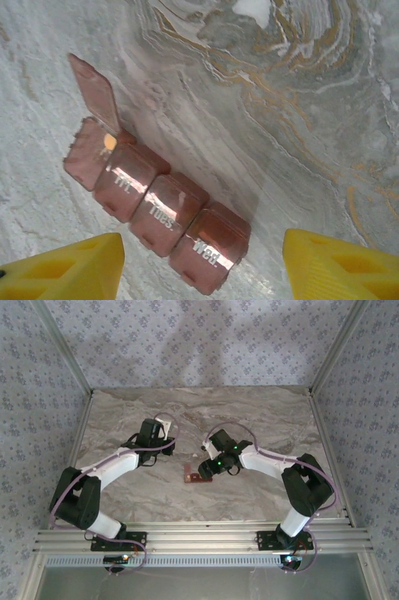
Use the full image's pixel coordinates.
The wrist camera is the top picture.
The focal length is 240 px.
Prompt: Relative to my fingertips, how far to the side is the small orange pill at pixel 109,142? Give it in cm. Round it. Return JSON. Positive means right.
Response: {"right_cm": -5}

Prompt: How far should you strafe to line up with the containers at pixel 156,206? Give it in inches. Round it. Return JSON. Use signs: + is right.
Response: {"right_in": -1}

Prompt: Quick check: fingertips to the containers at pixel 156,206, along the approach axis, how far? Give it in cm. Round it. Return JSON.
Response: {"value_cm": 3}

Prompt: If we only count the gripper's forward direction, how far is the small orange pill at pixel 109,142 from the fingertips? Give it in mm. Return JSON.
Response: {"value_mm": 56}

